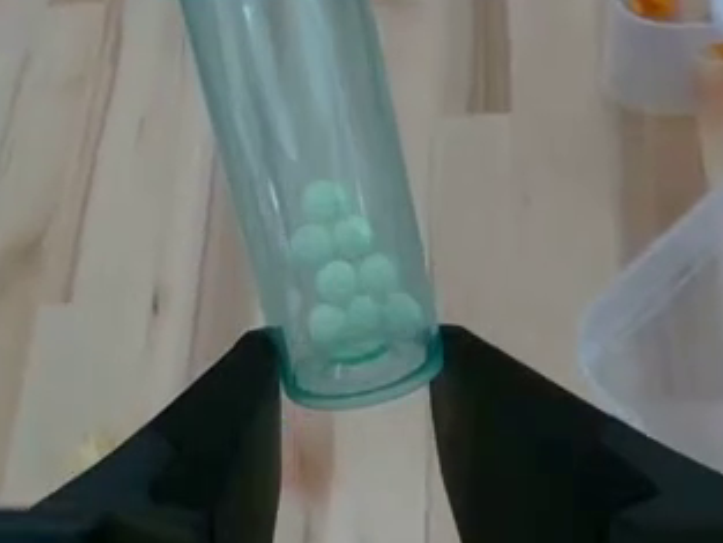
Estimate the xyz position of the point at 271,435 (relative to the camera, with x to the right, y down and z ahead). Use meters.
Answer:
(-0.011, 0.019, 0.088)

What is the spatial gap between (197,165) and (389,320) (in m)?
0.355

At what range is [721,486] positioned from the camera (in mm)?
66

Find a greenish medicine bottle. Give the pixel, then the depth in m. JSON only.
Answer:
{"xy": [306, 155], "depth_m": 0.091}

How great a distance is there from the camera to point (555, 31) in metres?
0.423

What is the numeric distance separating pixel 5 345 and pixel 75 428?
6.9 centimetres

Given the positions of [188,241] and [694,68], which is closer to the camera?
[694,68]

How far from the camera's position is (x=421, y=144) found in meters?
0.412

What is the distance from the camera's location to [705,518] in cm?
5.9

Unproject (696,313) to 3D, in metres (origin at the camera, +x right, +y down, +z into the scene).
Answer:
(0.152, 0.018, 0.361)

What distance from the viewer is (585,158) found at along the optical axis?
1.295ft

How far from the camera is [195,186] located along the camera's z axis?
1.399 ft

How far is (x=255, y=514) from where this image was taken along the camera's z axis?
79mm

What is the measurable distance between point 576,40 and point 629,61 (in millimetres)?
63

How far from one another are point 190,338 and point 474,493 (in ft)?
1.054

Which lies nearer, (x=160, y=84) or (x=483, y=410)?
(x=483, y=410)

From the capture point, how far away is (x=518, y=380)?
0.088m

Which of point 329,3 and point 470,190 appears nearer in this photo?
point 329,3
